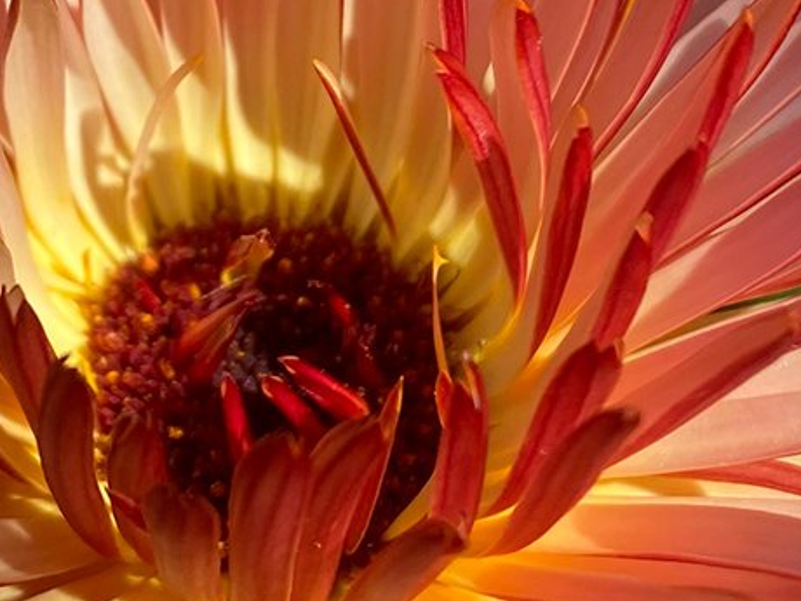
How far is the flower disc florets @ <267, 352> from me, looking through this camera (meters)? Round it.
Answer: It's about 0.13 m away.
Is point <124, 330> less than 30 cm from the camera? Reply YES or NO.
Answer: YES
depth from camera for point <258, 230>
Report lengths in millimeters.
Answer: Estimated at 132 mm.
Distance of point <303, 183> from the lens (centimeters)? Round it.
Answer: Around 13 cm.
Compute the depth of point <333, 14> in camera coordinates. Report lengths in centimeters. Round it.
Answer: It's about 12 cm away.
